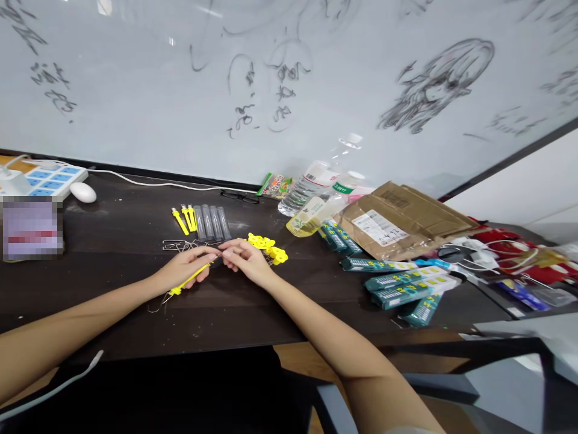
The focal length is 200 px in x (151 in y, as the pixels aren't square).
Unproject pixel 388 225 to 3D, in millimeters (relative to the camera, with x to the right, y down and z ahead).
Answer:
(258, 34, 647)

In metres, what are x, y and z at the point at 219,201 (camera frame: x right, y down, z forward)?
(-0.205, -0.061, 0.556)

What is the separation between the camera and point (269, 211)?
64.1 centimetres

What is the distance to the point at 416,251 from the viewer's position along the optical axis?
2.054 feet

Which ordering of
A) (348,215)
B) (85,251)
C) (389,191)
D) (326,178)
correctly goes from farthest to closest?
1. (348,215)
2. (389,191)
3. (326,178)
4. (85,251)

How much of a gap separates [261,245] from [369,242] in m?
0.338

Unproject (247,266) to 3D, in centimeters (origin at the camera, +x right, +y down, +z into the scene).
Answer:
(-7.1, 11.2, 33.0)

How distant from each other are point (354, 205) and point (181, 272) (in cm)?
56.7

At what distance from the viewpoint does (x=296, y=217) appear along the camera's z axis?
549 mm

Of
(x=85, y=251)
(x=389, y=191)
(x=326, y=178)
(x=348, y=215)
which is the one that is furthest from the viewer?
(x=348, y=215)

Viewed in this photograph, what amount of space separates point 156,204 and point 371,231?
611 mm

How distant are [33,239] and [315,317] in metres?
0.514

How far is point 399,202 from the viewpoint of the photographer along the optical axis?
0.622 meters

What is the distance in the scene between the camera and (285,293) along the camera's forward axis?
335 mm

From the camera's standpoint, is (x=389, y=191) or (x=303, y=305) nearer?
(x=303, y=305)

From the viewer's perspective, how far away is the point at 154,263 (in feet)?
1.043

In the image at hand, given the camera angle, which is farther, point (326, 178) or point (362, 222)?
point (362, 222)

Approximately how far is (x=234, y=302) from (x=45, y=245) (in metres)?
0.372

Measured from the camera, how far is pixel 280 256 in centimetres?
44.7

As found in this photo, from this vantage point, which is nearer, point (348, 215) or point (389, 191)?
point (389, 191)

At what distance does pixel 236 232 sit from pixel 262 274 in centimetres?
18.8

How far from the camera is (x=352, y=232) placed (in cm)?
67.7

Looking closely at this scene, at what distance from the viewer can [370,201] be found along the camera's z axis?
0.656 m
